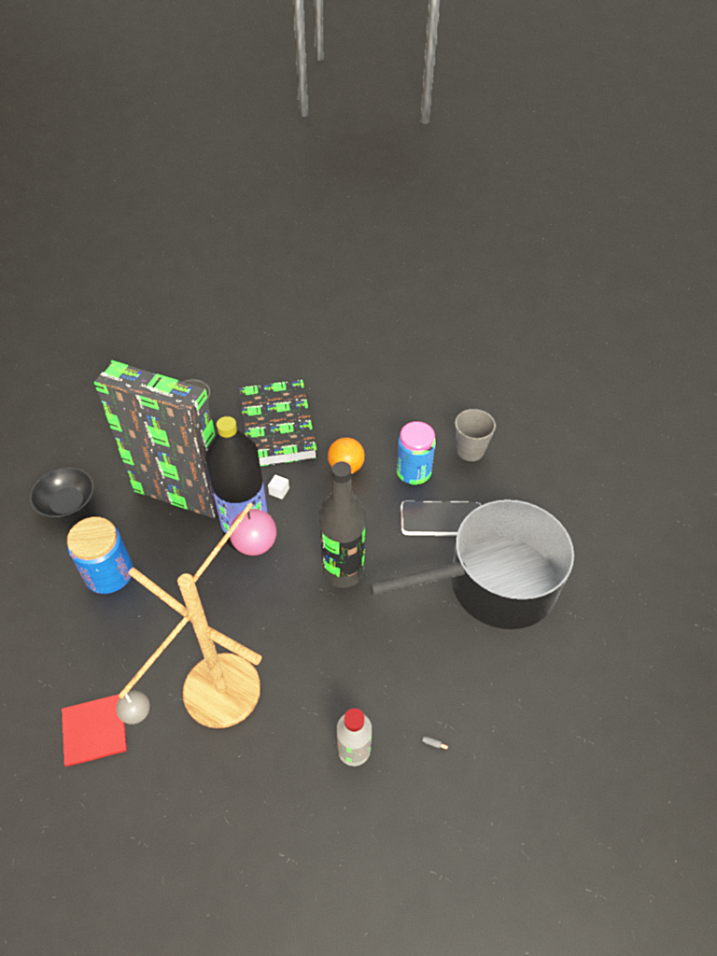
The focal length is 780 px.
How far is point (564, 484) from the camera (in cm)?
156.2
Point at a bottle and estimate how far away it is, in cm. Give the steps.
Location: (343, 530)
Endpoints: (320, 524), (364, 524)
Span in the image = 364 − 320 = 44 px
Real span ≈ 7.2 cm
Distance = focal length × real span / span in the image = 780 × 7.2 / 44 = 127.6 cm
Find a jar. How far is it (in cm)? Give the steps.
Location: (415, 453)
Endpoints: (413, 483), (418, 422)
Span in the image = √((418 − 413)² + (483 − 422)²) = 61 px
Real span ≈ 12.6 cm
Distance = focal length × real span / span in the image = 780 × 12.6 / 61 = 161.1 cm
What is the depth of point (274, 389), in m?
1.678
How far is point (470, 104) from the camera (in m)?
2.492
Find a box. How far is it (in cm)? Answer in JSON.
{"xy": [161, 435], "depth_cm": 134.8}
